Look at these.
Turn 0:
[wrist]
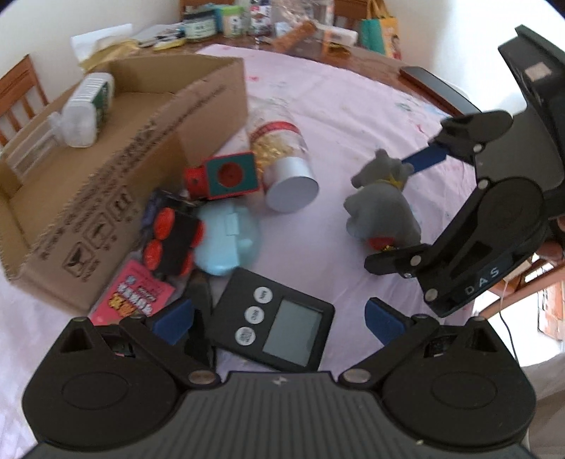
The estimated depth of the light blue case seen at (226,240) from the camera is 6.6 in.
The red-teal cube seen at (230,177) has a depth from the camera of 6.6 in.
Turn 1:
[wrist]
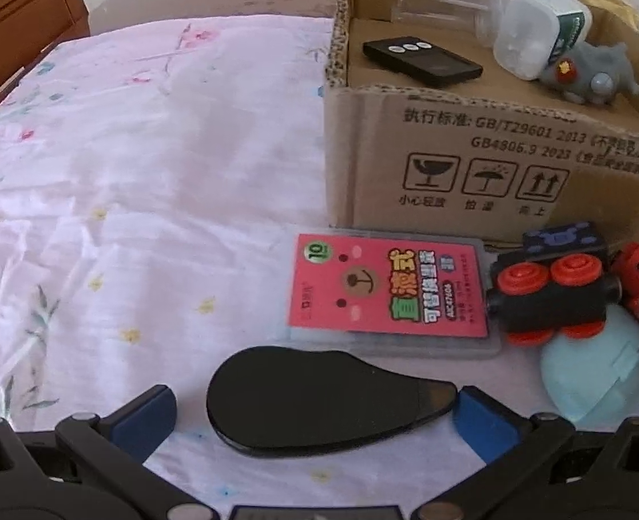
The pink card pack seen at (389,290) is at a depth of 6.5 in.
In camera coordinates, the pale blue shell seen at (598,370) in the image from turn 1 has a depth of 5.2 in.
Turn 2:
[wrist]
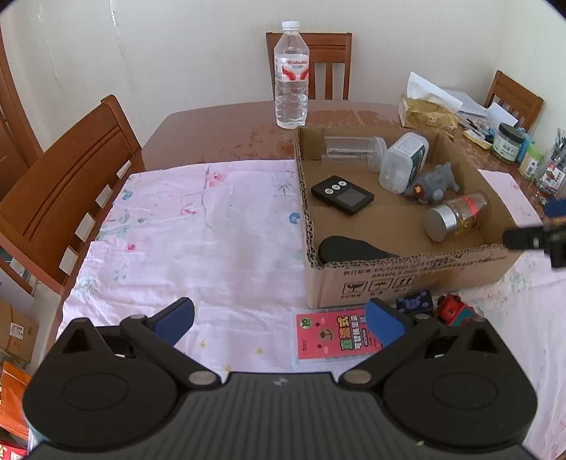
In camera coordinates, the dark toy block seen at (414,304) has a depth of 8.3 in.
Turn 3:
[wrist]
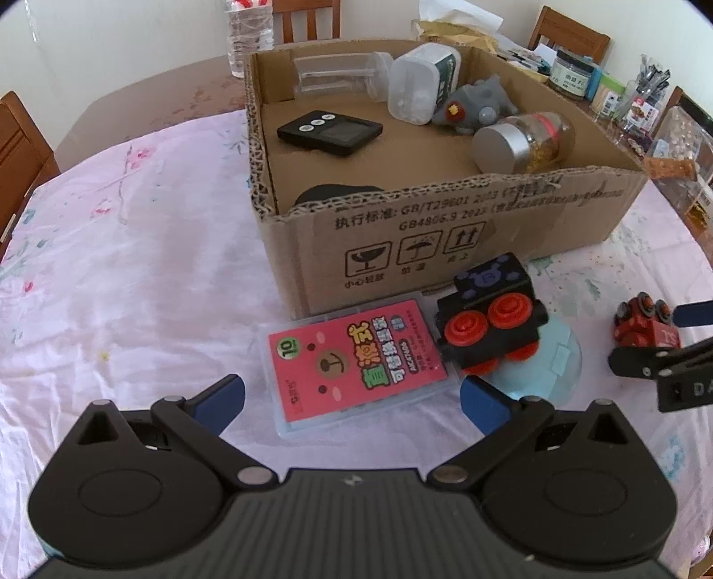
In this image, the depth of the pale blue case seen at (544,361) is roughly 5.5 in.
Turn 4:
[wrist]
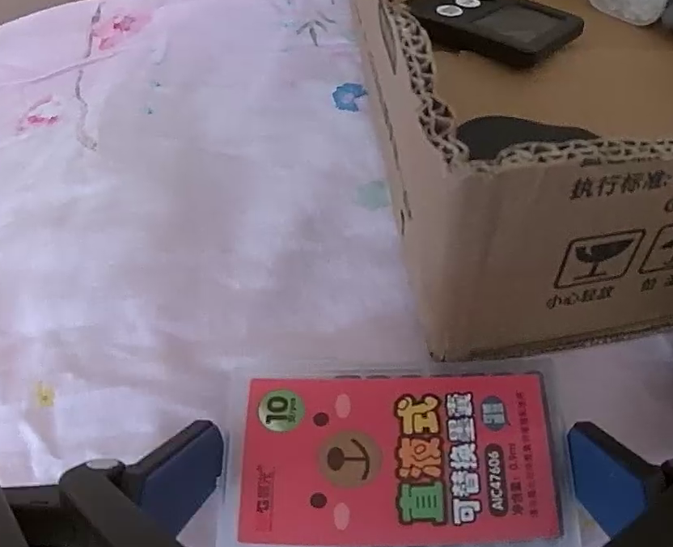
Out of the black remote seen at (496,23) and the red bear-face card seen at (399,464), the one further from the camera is the black remote.
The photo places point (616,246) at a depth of 5.0 in.
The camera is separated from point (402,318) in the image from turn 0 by 3.9 in.
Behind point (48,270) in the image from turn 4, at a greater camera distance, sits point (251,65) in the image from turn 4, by 2.5 in.
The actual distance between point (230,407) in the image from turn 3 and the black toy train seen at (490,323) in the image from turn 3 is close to 4.4 in.
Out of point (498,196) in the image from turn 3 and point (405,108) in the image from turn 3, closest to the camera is point (498,196) in the image from turn 3.
